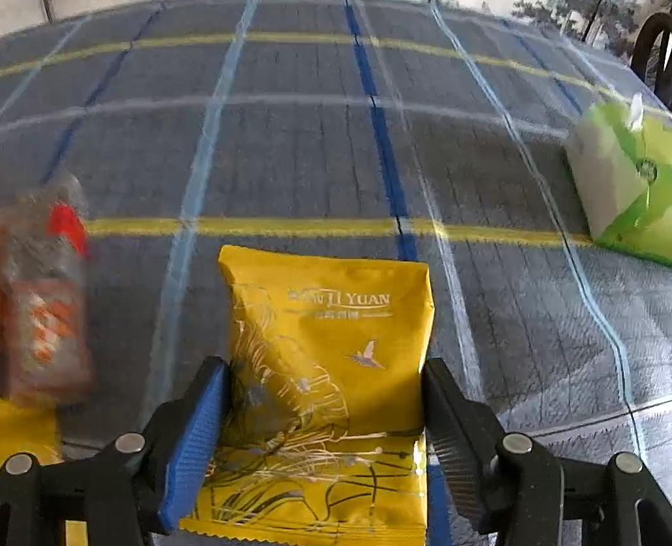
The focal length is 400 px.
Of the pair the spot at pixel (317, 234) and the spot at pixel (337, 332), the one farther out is the spot at pixel (317, 234).
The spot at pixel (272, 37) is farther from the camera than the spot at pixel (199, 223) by 11.9 cm.
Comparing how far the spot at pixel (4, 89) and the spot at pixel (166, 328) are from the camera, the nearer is the spot at pixel (166, 328).
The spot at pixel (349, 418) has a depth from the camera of 10.0 cm.
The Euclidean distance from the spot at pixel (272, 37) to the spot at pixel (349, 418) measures 32.3 cm.
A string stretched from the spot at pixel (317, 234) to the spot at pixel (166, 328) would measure 8.1 cm.
